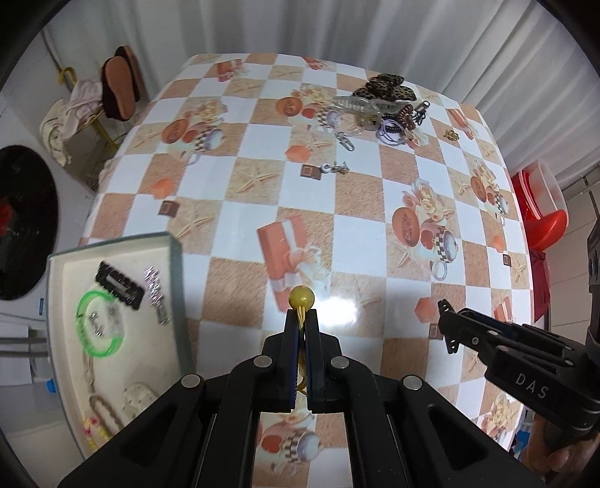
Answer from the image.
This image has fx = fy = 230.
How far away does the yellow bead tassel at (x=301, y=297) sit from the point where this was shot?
Somewhere near 0.124 m.
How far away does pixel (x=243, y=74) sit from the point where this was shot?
Somewhere near 0.316 m.
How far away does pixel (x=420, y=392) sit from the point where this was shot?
Somewhere near 0.061 m.
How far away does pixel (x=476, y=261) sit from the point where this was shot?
Somewhere near 0.265 m.
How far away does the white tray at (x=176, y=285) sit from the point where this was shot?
Somewhere near 0.197 m.
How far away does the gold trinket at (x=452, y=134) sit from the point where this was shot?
Somewhere near 0.335 m.
